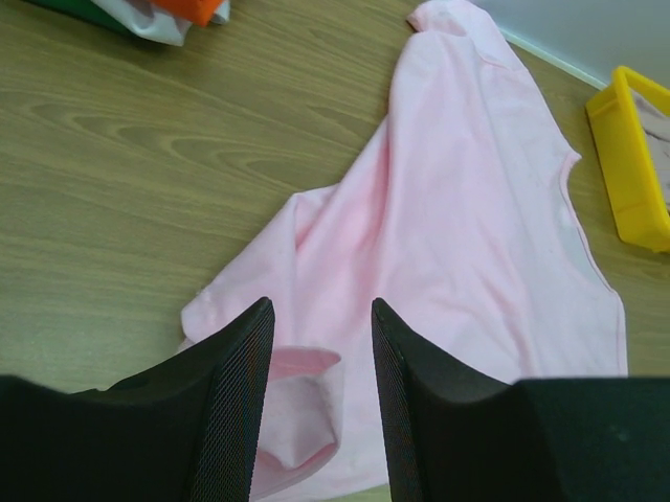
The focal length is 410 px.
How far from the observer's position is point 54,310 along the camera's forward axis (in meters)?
0.24

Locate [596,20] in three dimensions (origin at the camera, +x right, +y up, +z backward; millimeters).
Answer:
(352, 321, -553)

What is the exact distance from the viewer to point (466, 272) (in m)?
0.38

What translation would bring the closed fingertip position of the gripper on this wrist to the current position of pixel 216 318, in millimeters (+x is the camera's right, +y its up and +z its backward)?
(-69, -20, -106)

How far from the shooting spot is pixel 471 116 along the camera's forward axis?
1.515 feet

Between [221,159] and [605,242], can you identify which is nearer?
[221,159]

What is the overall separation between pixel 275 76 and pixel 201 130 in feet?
0.30

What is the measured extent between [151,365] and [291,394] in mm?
108

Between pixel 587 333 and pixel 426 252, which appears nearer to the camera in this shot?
pixel 426 252

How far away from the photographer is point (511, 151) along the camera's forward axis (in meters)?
0.48

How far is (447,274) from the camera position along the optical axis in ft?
1.22

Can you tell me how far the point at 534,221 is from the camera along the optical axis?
1.487 ft

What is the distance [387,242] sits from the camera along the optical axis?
34.9 cm

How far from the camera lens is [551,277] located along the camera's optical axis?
17.10 inches

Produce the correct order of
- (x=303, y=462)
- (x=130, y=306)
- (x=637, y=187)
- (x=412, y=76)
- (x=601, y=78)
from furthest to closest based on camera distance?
(x=601, y=78) > (x=637, y=187) > (x=412, y=76) > (x=130, y=306) > (x=303, y=462)

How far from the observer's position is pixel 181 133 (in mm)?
307

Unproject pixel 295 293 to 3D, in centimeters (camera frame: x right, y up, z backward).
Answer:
(-2.8, -2.5, -27.8)

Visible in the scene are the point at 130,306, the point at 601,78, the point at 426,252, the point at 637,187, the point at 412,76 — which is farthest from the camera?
the point at 601,78

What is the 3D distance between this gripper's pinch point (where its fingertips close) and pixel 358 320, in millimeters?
175

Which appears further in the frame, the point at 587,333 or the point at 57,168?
the point at 587,333

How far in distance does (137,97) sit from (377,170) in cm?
20.3

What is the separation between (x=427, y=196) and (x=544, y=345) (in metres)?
0.19

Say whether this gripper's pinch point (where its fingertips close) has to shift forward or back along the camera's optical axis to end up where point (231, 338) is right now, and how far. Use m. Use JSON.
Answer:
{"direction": "back", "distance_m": 0.046}

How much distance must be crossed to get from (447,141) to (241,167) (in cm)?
22.8

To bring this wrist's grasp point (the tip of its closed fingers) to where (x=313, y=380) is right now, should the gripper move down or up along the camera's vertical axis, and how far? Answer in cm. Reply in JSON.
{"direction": "down", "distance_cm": 3.9}

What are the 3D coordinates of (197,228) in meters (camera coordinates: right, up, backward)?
(-0.099, 0.019, -0.288)

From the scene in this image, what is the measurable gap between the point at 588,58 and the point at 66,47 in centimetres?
66.9
